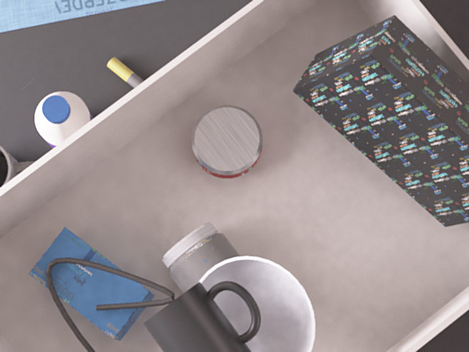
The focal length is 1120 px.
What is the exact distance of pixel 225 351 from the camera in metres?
1.149

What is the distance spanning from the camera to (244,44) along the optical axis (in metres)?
1.333

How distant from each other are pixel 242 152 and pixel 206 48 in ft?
0.503

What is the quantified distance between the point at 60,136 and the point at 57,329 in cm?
23.9

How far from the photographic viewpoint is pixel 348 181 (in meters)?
1.357

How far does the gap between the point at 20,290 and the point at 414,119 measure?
510 mm

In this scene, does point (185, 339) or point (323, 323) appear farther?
point (323, 323)

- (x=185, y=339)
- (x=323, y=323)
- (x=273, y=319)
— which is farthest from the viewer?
(x=323, y=323)

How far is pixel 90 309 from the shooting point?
126.1cm

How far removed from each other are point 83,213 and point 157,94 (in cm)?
19.0

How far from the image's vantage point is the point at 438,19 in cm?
139.3

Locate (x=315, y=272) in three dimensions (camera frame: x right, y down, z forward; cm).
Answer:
(9.6, 11.5, 133.9)

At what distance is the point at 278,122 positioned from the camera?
1370mm

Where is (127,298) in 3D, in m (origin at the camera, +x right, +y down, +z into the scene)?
(-0.120, 0.138, 1.262)

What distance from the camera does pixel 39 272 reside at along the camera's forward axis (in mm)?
1268

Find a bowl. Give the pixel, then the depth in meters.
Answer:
(272, 301), 1.234 meters

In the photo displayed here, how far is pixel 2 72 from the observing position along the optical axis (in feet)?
4.546

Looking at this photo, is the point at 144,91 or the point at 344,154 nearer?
the point at 144,91
